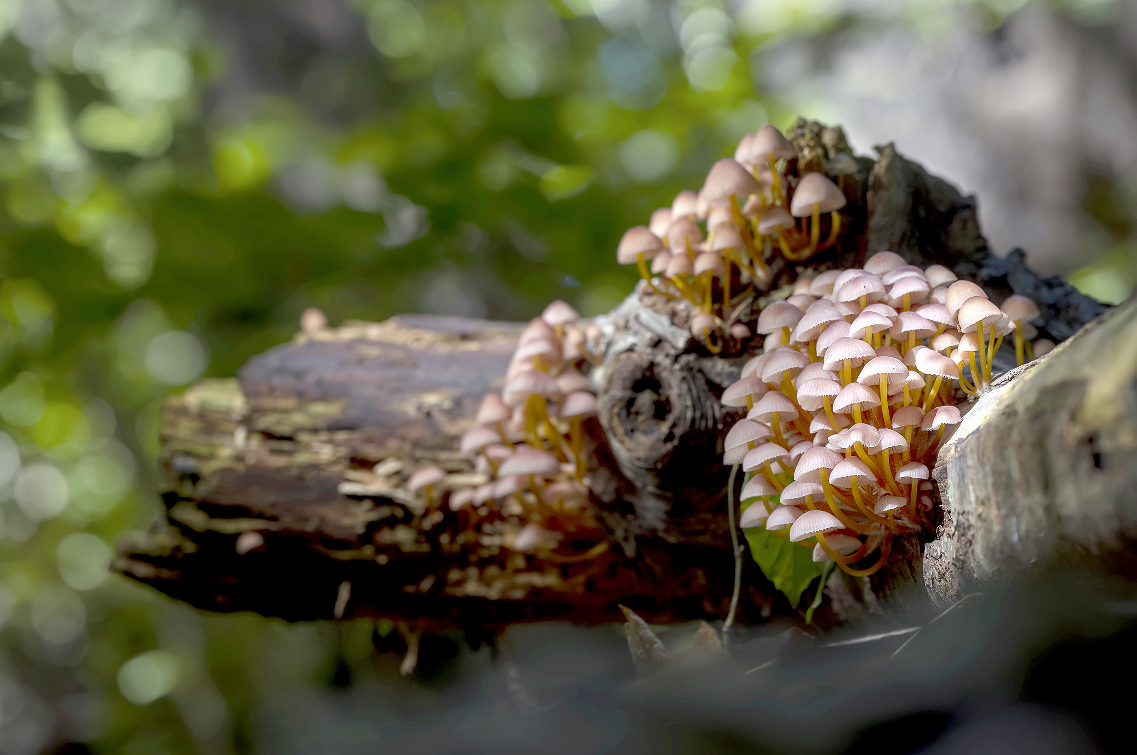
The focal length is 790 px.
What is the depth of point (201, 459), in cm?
37.7
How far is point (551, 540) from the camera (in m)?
0.351
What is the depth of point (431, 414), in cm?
38.8
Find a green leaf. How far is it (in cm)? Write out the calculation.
Pixel: (784, 562)
Opposite edges: (747, 529), (808, 586)
Size in pixels = √((808 - 747)² + (586 - 529)²) = 83 px
True size ≈ 2.9 cm
Depth = focal length × true size / size in pixels = 790 × 2.9 / 83 = 27.6 cm
